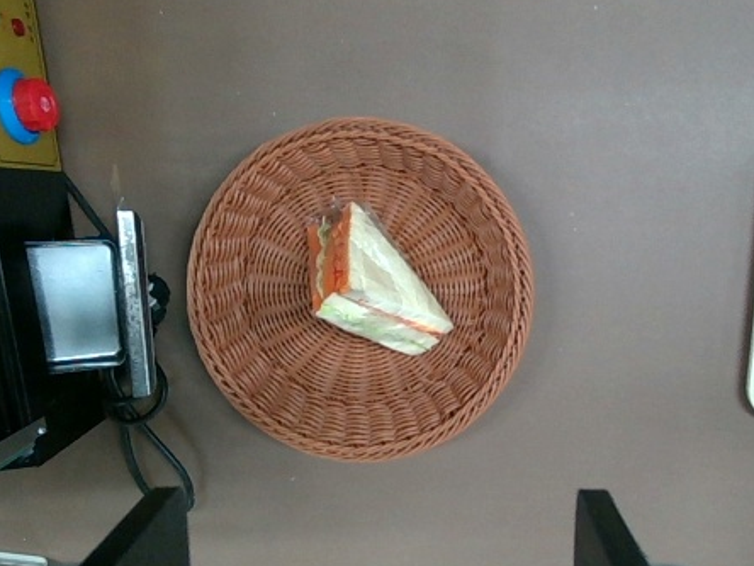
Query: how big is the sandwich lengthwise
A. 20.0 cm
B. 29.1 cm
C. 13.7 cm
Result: C.
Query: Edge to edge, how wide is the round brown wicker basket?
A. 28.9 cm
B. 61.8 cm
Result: A.
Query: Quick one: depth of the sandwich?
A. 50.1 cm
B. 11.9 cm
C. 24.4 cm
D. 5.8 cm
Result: A.
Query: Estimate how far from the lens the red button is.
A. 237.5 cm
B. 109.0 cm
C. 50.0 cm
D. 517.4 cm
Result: C.
